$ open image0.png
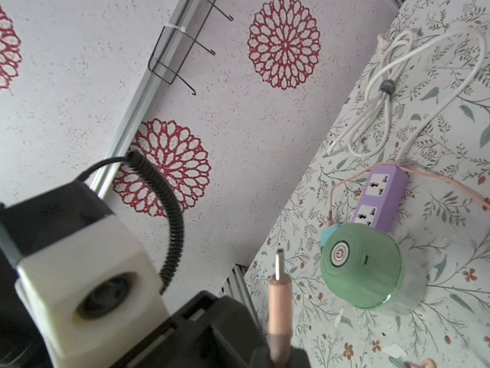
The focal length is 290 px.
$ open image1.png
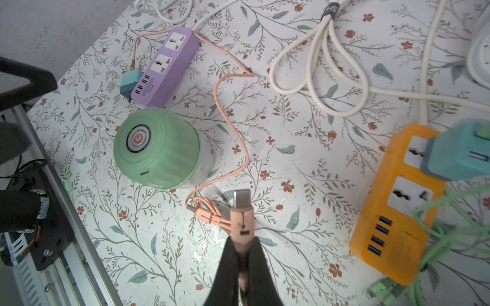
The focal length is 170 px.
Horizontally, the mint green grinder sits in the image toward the left.
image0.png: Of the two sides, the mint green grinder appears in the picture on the right.
